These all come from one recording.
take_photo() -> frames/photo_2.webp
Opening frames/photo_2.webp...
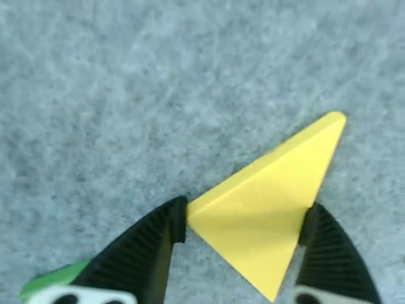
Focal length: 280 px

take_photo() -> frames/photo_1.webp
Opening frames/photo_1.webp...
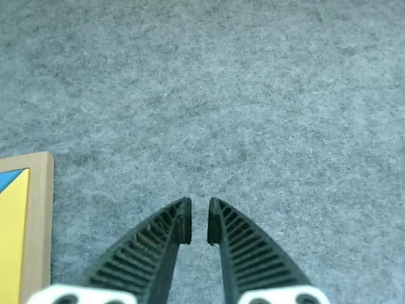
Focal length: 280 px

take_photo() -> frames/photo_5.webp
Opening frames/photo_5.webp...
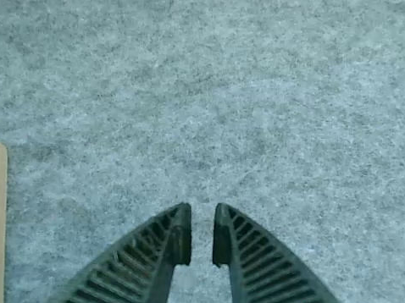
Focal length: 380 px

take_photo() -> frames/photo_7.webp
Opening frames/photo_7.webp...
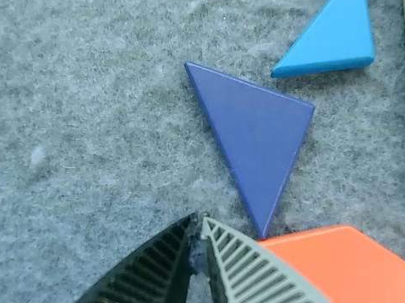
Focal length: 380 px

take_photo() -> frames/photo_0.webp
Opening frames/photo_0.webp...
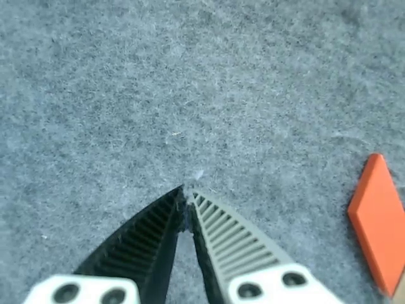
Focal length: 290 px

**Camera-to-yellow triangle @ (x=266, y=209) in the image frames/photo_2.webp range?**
About 11.0 cm from the camera.

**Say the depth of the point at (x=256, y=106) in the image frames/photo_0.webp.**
15.7 cm from the camera.

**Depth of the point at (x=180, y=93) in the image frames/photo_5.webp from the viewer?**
Estimated at 19.6 cm.

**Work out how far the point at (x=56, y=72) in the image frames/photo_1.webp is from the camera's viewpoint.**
I'd say 20.8 cm.

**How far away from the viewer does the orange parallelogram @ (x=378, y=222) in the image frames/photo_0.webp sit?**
Roughly 14.7 cm.

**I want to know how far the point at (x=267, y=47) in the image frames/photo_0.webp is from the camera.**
15.8 cm from the camera.

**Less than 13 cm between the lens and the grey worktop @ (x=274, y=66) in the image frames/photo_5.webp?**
no

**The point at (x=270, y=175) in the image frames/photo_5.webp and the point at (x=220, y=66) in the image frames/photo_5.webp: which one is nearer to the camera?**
The point at (x=270, y=175) in the image frames/photo_5.webp is in front.

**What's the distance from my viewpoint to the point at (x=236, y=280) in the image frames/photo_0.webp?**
Roughly 7.4 cm from the viewpoint.

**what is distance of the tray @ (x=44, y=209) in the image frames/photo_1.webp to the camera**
Its depth is about 15.8 cm.

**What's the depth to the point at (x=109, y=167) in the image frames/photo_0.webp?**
Maybe 15.6 cm.

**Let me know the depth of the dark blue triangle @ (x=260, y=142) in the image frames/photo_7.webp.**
12.5 cm, roughly.

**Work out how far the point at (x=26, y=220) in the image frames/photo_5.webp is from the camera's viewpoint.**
Maybe 16.9 cm.

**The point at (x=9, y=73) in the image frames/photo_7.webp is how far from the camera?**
I'd say 15.1 cm.

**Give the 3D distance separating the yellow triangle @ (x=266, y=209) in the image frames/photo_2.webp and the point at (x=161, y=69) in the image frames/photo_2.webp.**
roughly 6.4 cm

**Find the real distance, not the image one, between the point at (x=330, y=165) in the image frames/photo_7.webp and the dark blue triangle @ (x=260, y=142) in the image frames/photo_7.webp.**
The distance is about 2.7 cm.

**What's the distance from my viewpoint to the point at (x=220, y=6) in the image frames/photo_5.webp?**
About 22.1 cm.

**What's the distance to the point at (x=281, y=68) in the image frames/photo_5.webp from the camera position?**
Close to 20.1 cm.

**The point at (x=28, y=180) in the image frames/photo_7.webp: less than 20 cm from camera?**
yes

